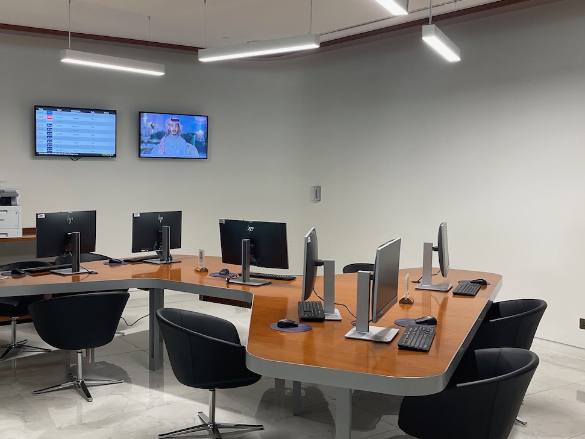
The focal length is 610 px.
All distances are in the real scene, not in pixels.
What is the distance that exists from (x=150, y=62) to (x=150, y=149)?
120cm

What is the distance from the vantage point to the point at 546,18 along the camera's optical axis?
6.05 metres

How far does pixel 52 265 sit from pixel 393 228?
399 cm

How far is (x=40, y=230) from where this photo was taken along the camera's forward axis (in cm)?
465

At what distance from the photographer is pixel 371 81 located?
7649mm

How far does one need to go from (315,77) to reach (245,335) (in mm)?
3869

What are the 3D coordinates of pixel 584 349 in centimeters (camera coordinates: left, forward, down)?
(-263, 586, 118)

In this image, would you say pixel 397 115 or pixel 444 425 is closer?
pixel 444 425

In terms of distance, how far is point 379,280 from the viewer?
3186 millimetres

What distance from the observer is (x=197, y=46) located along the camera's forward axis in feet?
25.0

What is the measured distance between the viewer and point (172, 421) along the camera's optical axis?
3.98 meters

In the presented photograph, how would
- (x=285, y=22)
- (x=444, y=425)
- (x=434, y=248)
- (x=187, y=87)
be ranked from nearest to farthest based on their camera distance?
1. (x=444, y=425)
2. (x=434, y=248)
3. (x=285, y=22)
4. (x=187, y=87)

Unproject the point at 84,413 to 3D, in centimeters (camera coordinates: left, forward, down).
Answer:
(141, 405, 132)

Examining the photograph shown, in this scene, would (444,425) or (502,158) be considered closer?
(444,425)

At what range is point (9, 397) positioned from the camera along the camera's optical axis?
4259mm

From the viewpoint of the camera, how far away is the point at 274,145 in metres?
8.62

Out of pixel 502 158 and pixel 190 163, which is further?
pixel 190 163

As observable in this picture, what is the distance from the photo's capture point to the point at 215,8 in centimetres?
576

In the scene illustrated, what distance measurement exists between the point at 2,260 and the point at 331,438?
4451mm

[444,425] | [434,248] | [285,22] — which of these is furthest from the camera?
[285,22]

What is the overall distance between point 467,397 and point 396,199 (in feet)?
15.4

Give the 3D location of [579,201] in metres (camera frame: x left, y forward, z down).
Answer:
(-2.58, 5.84, -0.17)

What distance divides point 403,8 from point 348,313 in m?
2.02
